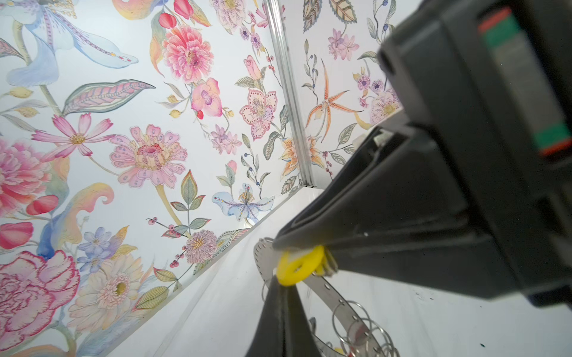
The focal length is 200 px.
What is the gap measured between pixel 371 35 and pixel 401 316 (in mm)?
591

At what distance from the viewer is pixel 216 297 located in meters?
0.430

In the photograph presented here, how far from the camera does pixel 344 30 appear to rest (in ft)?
1.853

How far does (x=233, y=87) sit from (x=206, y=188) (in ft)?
0.964

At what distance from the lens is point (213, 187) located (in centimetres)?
58.6

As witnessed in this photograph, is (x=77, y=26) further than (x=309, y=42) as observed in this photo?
No

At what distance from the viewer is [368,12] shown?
0.514 metres

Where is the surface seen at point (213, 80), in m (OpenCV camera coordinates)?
(-0.193, -0.243, 0.559)

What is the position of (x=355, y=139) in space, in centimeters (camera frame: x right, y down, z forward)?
(24.3, -10.7, 66.8)

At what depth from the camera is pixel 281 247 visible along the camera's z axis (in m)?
0.099

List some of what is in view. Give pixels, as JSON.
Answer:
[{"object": "keyring", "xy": [336, 298]}]

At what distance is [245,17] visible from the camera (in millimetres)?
615

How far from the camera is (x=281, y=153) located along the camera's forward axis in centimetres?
77.1

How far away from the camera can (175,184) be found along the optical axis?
1.666 ft

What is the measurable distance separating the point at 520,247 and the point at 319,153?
75.4 cm

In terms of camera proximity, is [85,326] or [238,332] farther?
[85,326]

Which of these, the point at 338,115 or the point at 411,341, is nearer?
the point at 411,341

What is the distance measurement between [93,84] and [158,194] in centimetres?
23.9
